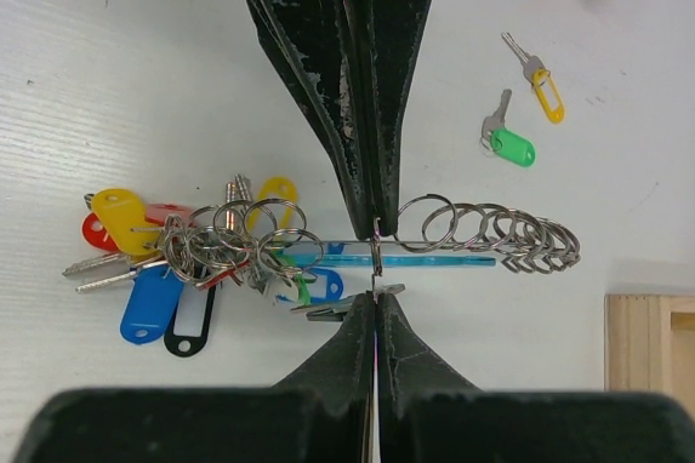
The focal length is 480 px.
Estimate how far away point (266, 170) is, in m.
0.28
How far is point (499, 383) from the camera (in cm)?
35.8
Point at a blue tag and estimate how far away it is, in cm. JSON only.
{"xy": [153, 304], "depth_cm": 23.7}
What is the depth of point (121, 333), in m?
0.23
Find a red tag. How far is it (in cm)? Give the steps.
Position in the image: (94, 232)
Opposite edges: (85, 219), (106, 250)
Span in pixels = √((106 - 85)² + (250 - 219)²) = 37 px
Actual span ≈ 1.8 cm
Depth = focal length · actual span / span in pixels = 480 · 1.8 / 37 = 23.4 cm
